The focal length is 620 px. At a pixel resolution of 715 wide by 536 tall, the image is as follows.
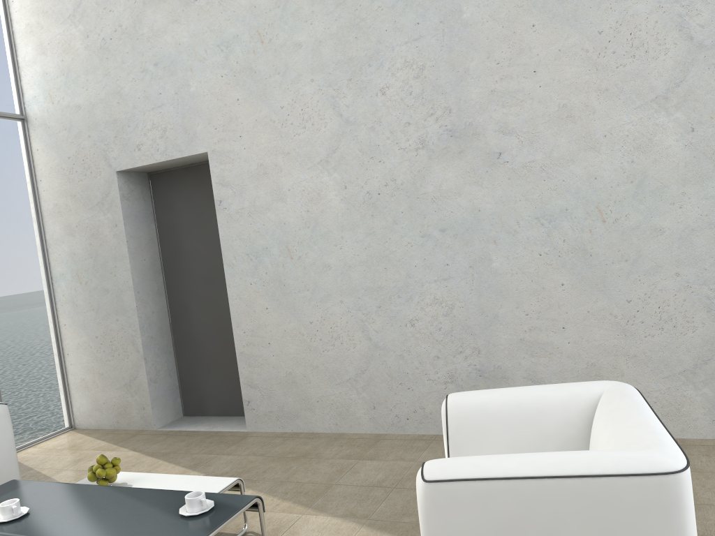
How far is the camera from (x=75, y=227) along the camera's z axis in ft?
16.9

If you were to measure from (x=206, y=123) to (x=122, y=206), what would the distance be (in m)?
1.05

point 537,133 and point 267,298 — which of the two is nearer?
point 537,133

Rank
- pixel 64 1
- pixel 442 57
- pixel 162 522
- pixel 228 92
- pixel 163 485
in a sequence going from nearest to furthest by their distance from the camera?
1. pixel 162 522
2. pixel 163 485
3. pixel 442 57
4. pixel 228 92
5. pixel 64 1

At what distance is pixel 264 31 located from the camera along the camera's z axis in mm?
4245

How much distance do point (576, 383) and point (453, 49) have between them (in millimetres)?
2289

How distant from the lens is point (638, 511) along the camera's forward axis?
1.54m

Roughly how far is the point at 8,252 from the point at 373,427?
3.28 metres

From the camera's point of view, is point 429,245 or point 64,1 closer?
point 429,245

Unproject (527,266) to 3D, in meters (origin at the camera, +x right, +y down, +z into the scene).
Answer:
(1.01, -0.01, 3.70)

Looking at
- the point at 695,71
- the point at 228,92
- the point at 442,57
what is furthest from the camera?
the point at 228,92

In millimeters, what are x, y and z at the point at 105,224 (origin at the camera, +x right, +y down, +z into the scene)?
(-2035, -353, 5005)

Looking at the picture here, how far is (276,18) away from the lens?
4.20m

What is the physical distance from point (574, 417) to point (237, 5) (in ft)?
11.6

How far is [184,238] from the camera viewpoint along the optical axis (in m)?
5.13

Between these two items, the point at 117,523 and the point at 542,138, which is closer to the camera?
the point at 117,523

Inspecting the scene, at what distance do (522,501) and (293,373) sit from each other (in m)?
2.96

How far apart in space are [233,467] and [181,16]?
319 cm

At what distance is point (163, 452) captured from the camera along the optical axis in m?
4.40

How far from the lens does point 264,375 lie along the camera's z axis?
14.9ft

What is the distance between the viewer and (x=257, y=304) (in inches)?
177

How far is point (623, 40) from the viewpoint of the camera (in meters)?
3.37

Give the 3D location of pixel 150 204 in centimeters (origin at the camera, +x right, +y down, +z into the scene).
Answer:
(-175, -54, 522)
